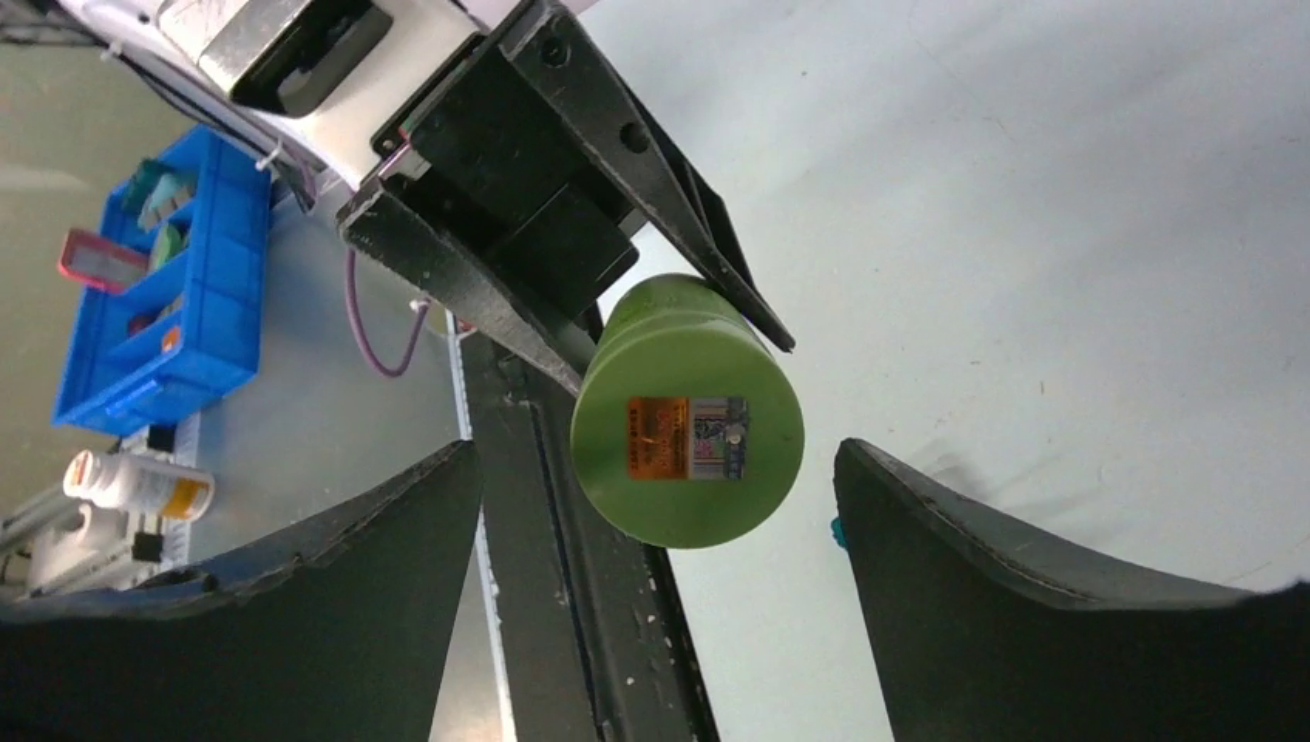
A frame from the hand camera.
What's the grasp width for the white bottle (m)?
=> 0.052 m
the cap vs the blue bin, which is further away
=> the blue bin
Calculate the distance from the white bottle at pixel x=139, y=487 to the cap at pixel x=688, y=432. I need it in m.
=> 0.666 m
